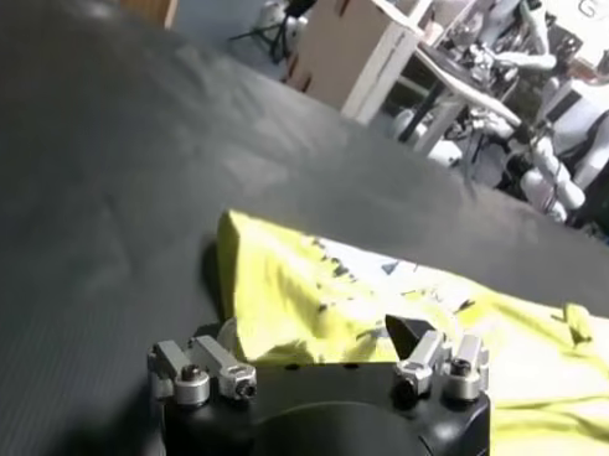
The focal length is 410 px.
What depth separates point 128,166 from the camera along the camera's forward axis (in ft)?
0.972

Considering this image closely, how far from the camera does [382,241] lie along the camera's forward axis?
396 mm

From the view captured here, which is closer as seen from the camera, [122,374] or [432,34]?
[122,374]

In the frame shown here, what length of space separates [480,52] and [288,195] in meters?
2.726

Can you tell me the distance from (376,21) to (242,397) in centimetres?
122.4

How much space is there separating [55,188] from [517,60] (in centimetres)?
291.0

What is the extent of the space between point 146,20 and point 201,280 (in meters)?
0.392

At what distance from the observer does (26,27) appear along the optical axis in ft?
1.186

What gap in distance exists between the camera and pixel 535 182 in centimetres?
201.2

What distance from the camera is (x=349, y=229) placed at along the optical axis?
0.379 metres

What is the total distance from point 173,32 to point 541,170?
1762 mm

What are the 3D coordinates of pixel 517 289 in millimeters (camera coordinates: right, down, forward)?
(241, 69, 462)

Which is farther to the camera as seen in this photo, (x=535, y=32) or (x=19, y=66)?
(x=535, y=32)

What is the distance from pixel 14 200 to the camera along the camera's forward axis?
0.228m

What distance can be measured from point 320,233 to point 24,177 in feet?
0.712

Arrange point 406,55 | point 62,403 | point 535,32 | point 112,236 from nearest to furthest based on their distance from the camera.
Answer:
point 62,403, point 112,236, point 406,55, point 535,32

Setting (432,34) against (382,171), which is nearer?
(382,171)

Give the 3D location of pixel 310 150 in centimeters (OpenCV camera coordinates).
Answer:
(0.7, -8.7, 46.0)

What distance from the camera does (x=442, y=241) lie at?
457mm

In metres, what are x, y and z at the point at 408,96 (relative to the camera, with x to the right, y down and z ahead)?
(0.965, -1.224, 3.802)

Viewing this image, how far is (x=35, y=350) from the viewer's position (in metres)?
0.179

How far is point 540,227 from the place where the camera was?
2.171ft

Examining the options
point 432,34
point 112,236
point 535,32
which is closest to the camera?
point 112,236
